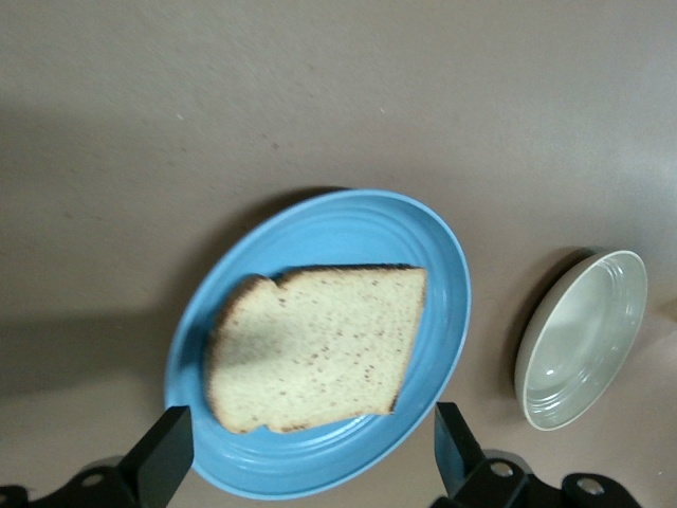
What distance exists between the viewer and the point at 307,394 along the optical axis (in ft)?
0.815

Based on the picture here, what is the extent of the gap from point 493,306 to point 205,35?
293 millimetres

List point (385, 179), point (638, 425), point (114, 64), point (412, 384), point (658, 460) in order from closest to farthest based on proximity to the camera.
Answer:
1. point (114, 64)
2. point (385, 179)
3. point (412, 384)
4. point (638, 425)
5. point (658, 460)

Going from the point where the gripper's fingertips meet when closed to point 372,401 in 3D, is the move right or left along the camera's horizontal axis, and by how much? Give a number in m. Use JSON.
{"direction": "right", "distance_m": 0.032}

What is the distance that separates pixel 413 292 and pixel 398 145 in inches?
3.70

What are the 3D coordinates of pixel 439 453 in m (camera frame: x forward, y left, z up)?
(0.143, -0.034, -0.068)

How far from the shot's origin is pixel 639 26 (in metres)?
0.334

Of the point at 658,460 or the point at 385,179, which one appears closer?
the point at 385,179

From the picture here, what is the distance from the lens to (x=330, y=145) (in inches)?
8.92

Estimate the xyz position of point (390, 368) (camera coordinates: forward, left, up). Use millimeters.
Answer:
(281, -34, -75)

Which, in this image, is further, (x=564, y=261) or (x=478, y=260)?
(x=564, y=261)

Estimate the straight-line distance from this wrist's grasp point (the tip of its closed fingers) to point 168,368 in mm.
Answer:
77

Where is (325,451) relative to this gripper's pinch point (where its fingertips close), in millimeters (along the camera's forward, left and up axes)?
(118, 1, -71)

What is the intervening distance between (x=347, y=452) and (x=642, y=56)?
1.330 feet

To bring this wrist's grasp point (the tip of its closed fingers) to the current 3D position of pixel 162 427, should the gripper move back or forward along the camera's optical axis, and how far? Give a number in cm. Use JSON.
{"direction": "back", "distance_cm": 3.3}

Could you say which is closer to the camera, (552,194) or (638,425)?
(552,194)

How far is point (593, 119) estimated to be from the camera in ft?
1.120

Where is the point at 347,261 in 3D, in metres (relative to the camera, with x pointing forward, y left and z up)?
(0.251, -0.003, -0.002)

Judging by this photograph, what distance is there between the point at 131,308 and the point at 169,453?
93mm

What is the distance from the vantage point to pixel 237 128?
19.9cm

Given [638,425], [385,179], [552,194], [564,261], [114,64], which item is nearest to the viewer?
[114,64]

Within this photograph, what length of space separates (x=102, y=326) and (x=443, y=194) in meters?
0.218

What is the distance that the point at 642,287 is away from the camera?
0.441 meters

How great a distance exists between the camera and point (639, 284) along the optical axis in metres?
0.439

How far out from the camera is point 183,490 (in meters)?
0.248

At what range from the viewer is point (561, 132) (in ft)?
1.066

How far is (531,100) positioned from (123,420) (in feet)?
1.095
